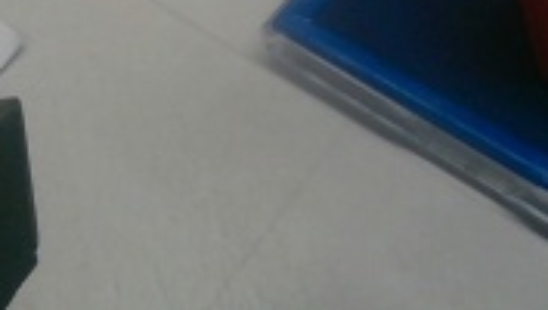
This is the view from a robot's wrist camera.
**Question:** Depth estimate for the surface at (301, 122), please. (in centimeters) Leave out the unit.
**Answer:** 19.6

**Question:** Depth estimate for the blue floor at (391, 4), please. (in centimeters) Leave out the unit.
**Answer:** 19.1

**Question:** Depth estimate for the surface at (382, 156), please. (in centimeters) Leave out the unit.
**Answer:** 19.0

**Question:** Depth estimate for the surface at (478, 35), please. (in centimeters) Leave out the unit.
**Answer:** 18.4

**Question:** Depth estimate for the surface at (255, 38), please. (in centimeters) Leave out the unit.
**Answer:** 21.0

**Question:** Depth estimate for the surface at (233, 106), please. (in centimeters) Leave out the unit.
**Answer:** 20.1

